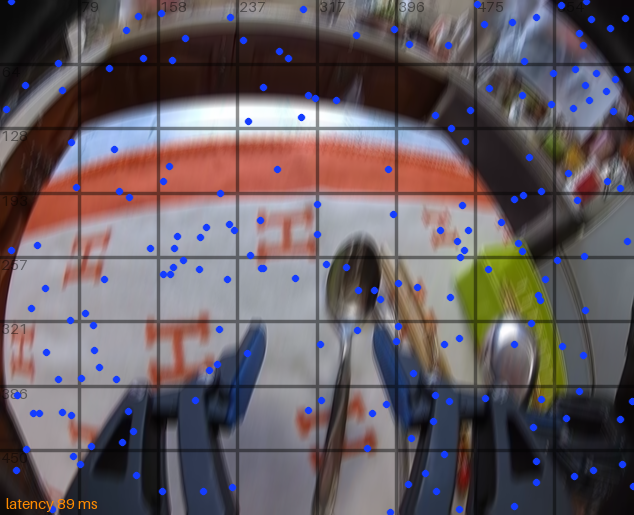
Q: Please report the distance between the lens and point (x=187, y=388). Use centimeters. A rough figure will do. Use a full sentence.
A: The camera sees point (x=187, y=388) at a depth of 7 cm.
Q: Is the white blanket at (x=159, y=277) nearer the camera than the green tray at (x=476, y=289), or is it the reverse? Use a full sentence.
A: Looking at the white blanket at (x=159, y=277) and the green tray at (x=476, y=289), the camera sits closer to the white blanket.
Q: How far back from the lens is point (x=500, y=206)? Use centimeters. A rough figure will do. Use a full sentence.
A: Point (x=500, y=206) appears at a camera distance of 57 cm.
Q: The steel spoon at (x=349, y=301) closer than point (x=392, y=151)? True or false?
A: True
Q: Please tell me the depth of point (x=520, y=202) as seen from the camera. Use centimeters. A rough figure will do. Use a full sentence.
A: In camera coordinates, point (x=520, y=202) has a depth of 50 cm.
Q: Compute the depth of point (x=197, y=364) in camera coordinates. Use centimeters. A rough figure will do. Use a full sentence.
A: The range from the camera to point (x=197, y=364) is 13 cm.
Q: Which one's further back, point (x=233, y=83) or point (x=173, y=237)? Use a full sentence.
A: Of the two, point (x=233, y=83) and point (x=173, y=237), the farther is point (x=233, y=83).
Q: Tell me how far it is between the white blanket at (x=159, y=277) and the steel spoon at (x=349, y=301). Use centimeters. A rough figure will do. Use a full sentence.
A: In the real scene, the white blanket at (x=159, y=277) and the steel spoon at (x=349, y=301) are separated by 14 cm, point to point.
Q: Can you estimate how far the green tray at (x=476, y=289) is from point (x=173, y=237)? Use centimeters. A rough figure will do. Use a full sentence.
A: The segment joining point (x=173, y=237) and the green tray at (x=476, y=289) has a length of 26 cm.
